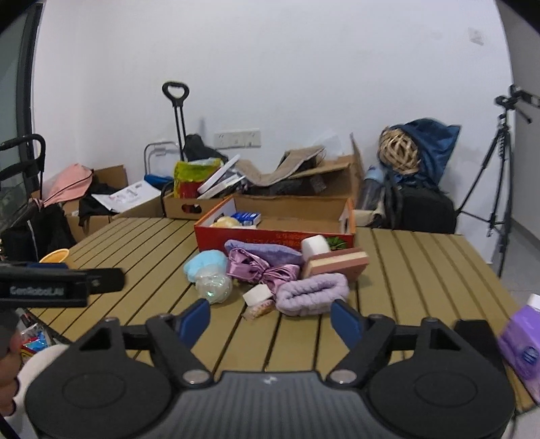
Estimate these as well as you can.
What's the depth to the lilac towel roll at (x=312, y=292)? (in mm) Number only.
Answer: 337
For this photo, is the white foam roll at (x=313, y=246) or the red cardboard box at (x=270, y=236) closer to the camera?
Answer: white foam roll
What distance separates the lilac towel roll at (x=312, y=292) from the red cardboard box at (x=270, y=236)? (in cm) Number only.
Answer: 16
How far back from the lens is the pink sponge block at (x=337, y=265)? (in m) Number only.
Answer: 0.36
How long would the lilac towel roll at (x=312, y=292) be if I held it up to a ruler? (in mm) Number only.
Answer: 103
